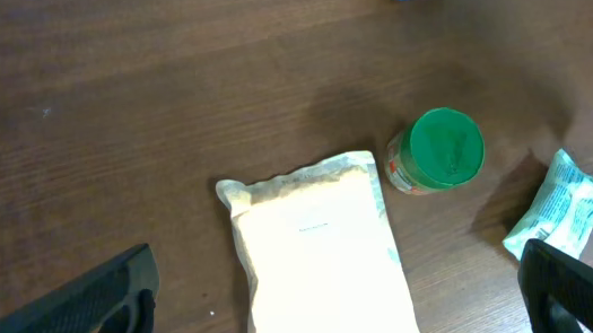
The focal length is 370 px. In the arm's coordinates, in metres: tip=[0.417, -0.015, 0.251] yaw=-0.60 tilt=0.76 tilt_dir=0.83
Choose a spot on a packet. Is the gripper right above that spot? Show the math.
Packet: at (572, 201)
Going straight down, the gripper lands at: (302, 249)
Error right in the image: about 0.259 m
Error up in the image: about 0.046 m
Image right, in the arm's axes = (cos(yaw), sin(yaw)) = (cos(-0.60), sin(-0.60)) = (0.825, -0.565)
Image up, in the arm's axes = (-sin(yaw), cos(yaw)) = (0.565, 0.825)
Move = error right * image right + error up * image up = 0.259 * (0.825, -0.565) + 0.046 * (0.565, 0.825) = (0.240, -0.108) m
New position = tip + move = (0.417, -0.015) + (0.240, -0.108) = (0.657, -0.123) m
Distance to move = sqrt(0.240^2 + (-0.108)^2) = 0.263 m
Lined up (within 0.02 m)? 0.263 >= 0.02, so no
